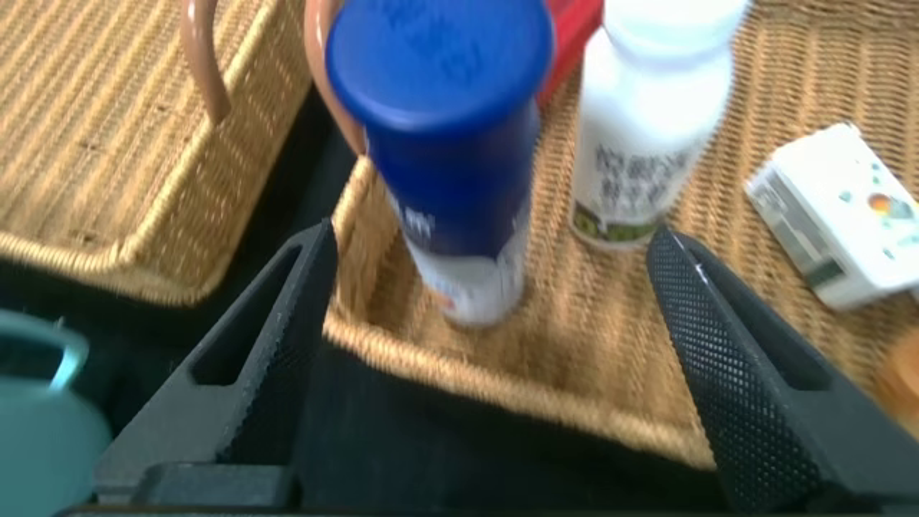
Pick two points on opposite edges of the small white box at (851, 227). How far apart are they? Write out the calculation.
Actual span ≈ 8.3 cm
Endpoints: (793, 141), (895, 292)
Apparent span = √((895 - 793)² + (292 - 141)²) = 182 px
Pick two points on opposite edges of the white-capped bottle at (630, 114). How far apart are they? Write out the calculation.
Actual span ≈ 4.9 cm
Endpoints: (579, 104), (714, 131)
Apparent span = √((714 - 579)² + (131 - 104)²) = 138 px
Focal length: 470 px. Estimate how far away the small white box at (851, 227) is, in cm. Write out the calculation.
Depth = focal length · actual span / apparent span = 470 · 8.3 / 182 = 21.4 cm
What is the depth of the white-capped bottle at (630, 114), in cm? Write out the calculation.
Depth = focal length · actual span / apparent span = 470 · 4.9 / 138 = 16.7 cm
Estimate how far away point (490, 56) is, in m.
0.098
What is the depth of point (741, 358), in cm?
8.8
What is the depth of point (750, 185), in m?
0.260
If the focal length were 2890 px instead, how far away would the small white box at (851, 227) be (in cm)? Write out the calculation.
Depth = focal length · actual span / apparent span = 2890 · 8.3 / 182 = 131.8 cm
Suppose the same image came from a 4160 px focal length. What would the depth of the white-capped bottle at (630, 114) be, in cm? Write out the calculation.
Depth = focal length · actual span / apparent span = 4160 · 4.9 / 138 = 147.7 cm
